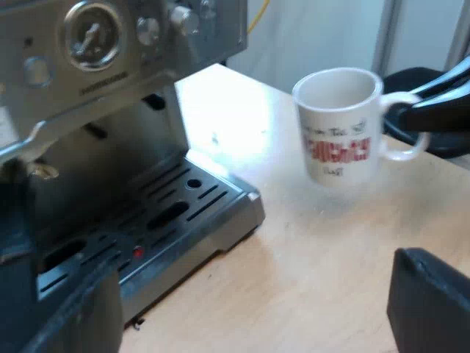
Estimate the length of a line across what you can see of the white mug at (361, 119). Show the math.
True span: about 10.8 cm
Edge pixels: (351, 67), (372, 175)
Span in pixels = sqrt((372 - 351)^2 + (175 - 67)^2) = 110 px
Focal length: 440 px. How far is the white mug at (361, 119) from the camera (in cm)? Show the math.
Depth = focal length * true span / span in pixels = 440 * 10.8 / 110 = 43.2 cm
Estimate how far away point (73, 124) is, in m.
0.30
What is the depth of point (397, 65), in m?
1.31
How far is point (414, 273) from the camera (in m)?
0.10
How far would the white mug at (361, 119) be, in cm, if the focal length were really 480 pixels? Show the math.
Depth = focal length * true span / span in pixels = 480 * 10.8 / 110 = 47.1 cm
